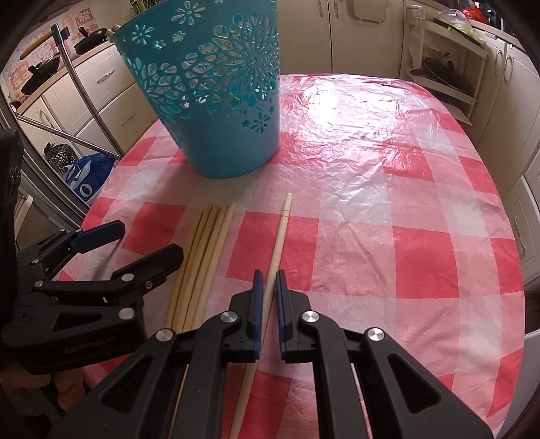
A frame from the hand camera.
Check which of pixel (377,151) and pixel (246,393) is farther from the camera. Pixel (377,151)
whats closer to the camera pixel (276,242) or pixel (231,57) Pixel (231,57)
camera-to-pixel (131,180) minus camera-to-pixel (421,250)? 9.0cm
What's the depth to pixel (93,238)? 13.4cm
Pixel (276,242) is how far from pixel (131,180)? 20.1cm
